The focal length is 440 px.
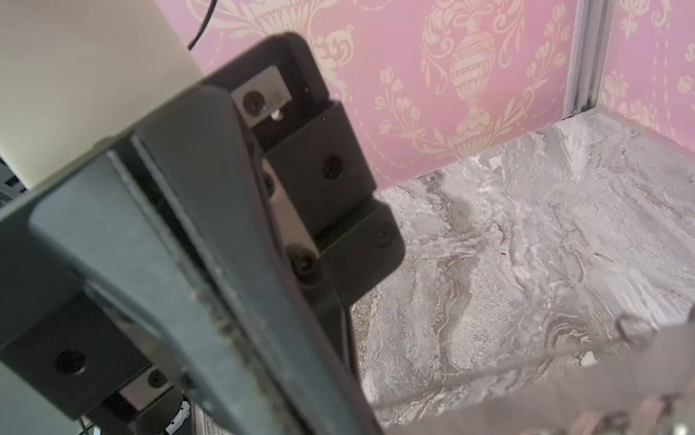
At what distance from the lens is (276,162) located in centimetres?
11.6

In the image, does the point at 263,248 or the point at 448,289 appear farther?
the point at 448,289

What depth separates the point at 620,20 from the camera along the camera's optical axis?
2.430 ft

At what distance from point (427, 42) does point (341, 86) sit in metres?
0.143

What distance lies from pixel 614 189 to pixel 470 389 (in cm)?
35.6

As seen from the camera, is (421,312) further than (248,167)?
Yes

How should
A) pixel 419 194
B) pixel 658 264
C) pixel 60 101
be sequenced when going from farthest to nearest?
pixel 419 194 → pixel 658 264 → pixel 60 101

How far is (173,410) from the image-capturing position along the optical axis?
0.125 meters

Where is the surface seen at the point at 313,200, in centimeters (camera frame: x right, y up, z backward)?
(-1.0, 0.4, -12.4)

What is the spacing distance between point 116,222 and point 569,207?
0.627 metres

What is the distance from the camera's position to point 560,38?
781 mm

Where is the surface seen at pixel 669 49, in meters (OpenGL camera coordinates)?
(0.453, 0.217, -0.675)

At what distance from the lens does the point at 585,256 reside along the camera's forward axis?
1.767ft

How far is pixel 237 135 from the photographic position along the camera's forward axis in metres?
0.088

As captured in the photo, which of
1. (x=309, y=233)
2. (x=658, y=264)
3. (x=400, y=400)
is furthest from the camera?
(x=658, y=264)

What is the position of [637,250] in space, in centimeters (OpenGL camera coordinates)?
(33.6, -3.9, -53.1)

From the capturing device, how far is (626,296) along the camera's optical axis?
1.589 ft

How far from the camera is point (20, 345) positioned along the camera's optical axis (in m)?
0.094

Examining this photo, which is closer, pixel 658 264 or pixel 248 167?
pixel 248 167

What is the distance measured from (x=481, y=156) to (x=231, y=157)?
700 mm

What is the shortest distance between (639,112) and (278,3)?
1.906ft

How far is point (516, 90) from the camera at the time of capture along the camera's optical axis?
2.632 feet

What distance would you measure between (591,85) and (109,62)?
874mm
